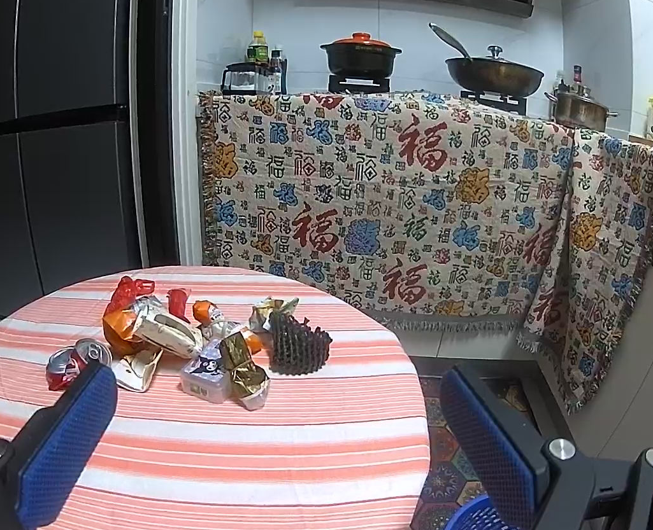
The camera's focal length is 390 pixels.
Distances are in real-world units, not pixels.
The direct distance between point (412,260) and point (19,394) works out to 88.3 centimeters.
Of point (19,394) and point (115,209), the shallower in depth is point (19,394).
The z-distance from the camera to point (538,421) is 98.9 centimeters.
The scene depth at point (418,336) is 110.5 centimeters.
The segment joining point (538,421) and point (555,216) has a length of 59.4 centimeters.
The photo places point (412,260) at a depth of 98.7 centimeters.
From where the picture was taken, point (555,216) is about 89.5 centimeters away.
